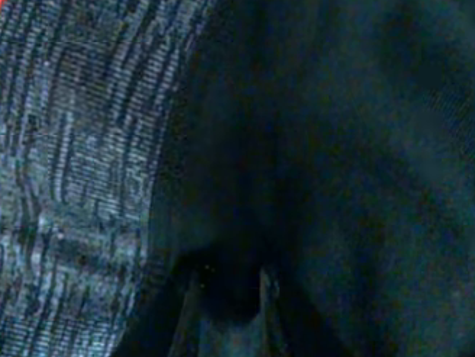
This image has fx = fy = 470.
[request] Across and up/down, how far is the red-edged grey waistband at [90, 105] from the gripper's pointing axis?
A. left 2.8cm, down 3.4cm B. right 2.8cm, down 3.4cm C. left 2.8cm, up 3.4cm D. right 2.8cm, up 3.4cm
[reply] C
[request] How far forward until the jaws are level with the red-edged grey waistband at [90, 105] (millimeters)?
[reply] 13mm
